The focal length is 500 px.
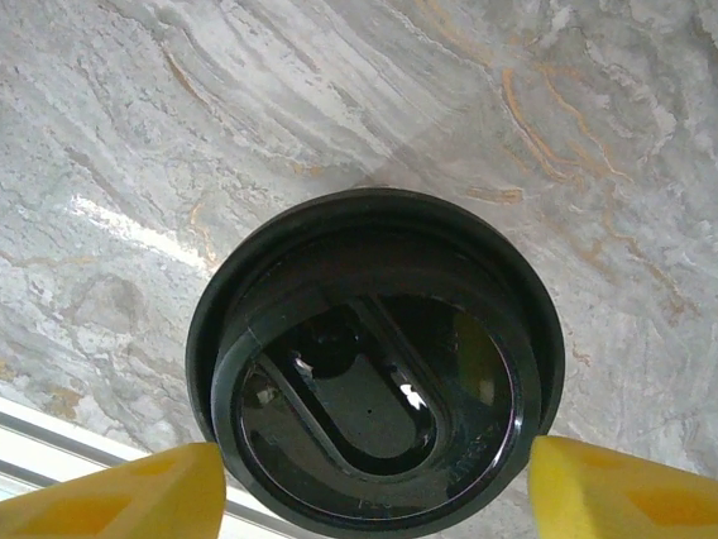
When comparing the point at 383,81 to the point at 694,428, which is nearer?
the point at 383,81

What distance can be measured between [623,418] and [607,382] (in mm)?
23

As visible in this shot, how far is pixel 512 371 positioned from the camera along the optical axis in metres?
0.10

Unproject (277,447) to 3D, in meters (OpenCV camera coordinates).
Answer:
(-0.018, 0.039, 0.108)

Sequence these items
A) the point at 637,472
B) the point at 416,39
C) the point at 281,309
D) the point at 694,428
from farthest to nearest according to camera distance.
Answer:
the point at 694,428 > the point at 416,39 > the point at 281,309 > the point at 637,472

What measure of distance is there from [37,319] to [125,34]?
136mm

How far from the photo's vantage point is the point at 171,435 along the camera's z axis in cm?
25.3

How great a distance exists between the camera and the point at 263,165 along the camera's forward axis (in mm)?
210

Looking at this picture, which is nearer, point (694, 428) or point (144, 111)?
point (144, 111)

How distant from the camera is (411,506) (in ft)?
0.38

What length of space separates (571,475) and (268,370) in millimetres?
58

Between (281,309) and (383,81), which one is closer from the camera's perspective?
(281,309)

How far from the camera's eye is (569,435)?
247 mm

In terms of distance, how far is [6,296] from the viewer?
9.12 inches

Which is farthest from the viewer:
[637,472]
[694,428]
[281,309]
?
[694,428]

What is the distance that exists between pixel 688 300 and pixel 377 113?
166mm

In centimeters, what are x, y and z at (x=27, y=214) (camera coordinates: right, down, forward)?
(-14.6, -2.4, 21.9)

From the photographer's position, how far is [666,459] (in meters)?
0.25

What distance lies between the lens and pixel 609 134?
202mm

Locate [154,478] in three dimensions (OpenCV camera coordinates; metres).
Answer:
(-0.031, 0.032, 0.076)

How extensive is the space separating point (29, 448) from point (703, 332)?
1.126 ft

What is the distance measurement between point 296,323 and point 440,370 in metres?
0.03

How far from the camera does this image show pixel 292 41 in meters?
0.20
